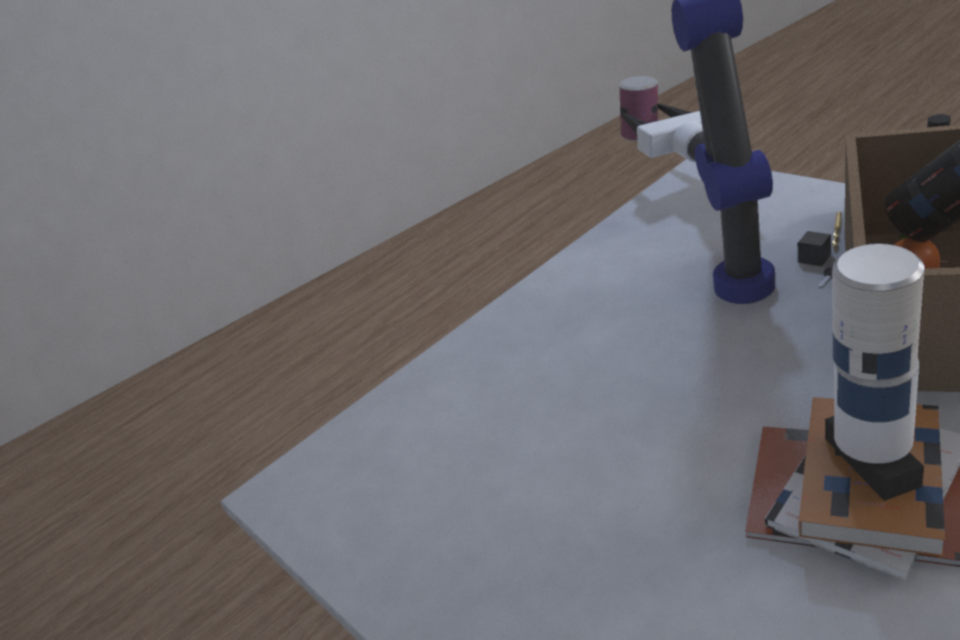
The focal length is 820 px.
What distance is the block located at x=814, y=248 from the camera at?
That's 125 cm.
What distance is the can located at x=876, y=311 from the camera at?
That's 73 cm.
What distance is the spot at x=795, y=312 from the camera at?
That's 119 cm.
What distance is the spot at x=927, y=340 from the camera at?
That's 96 cm.
What distance is the spot at x=40, y=606 from the camera at?
That's 230 cm.
What distance is the spot at x=7, y=176 from the camera at?
That's 273 cm.
